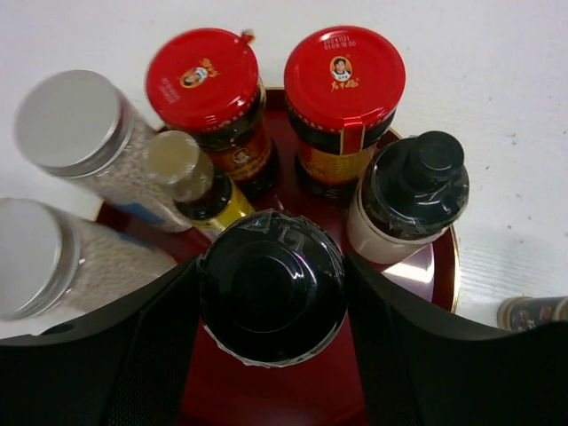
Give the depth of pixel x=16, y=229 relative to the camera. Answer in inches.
6.4 in
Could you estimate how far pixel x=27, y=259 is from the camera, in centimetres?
15.9 cm
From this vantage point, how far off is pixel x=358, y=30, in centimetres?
19.4 cm
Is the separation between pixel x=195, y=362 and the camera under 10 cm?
nope
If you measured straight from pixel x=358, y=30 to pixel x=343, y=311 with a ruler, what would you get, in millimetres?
155 mm
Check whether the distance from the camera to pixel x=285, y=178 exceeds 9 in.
yep
